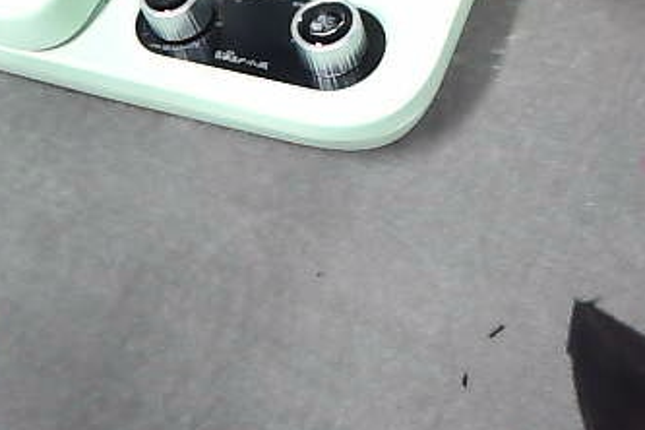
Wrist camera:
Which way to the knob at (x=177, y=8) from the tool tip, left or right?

left

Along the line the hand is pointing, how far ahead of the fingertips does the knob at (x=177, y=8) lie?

approximately 12.4 in

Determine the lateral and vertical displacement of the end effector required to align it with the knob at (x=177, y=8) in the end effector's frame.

left by 1.9 in, then down by 1.1 in

